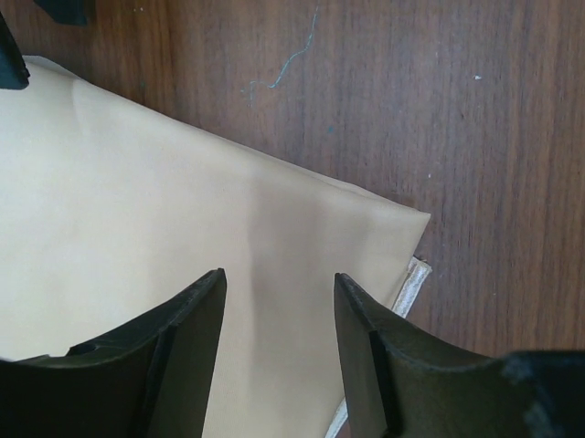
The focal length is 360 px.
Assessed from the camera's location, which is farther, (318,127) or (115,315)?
(115,315)

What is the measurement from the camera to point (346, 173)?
17.6 cm

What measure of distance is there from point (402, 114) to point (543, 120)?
0.207ft

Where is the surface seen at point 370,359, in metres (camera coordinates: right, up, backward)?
(0.016, -0.031, -0.079)

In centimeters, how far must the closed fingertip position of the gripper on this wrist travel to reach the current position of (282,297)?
4.3

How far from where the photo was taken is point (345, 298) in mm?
116

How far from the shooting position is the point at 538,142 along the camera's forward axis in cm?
16.3

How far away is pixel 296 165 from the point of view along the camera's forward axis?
0.586 feet

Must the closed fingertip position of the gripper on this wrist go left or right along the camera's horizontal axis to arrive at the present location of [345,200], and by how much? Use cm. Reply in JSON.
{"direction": "right", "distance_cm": 3.1}

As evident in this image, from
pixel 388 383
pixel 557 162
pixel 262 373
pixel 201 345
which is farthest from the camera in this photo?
pixel 262 373

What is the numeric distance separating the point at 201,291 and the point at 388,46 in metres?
0.138

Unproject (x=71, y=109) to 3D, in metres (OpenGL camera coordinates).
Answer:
(-0.122, 0.061, -0.190)

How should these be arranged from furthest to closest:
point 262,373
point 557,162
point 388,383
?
point 262,373, point 557,162, point 388,383

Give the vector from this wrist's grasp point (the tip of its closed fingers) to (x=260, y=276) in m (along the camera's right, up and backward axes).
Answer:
(-0.012, -0.005, -0.040)

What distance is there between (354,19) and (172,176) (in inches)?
4.68

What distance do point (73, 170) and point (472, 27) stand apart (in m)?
0.215

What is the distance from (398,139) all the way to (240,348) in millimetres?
137

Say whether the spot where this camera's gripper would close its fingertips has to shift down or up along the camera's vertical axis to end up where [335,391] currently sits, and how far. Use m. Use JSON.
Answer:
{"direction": "down", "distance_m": 0.067}

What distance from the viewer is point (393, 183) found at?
17.4 cm

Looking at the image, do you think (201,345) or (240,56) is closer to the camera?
(201,345)

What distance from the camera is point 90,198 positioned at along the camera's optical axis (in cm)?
19.6

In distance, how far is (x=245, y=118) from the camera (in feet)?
0.587

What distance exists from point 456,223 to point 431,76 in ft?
0.231

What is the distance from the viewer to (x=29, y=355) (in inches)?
8.49

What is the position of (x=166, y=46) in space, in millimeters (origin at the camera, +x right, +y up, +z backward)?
(-67, 89, -179)

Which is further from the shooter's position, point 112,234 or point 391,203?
point 112,234

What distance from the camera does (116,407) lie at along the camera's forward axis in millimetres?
58
